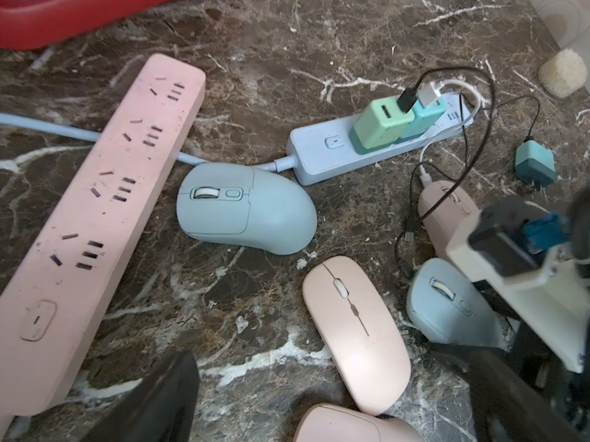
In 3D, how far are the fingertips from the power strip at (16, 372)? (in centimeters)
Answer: Around 16.7 cm, I'd say.
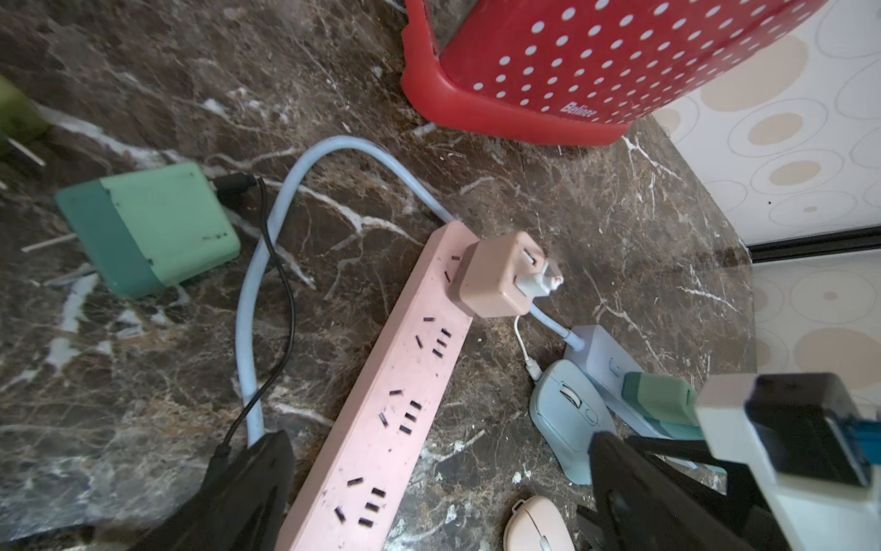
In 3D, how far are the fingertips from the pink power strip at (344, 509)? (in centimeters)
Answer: Around 8.4 cm, I'd say.
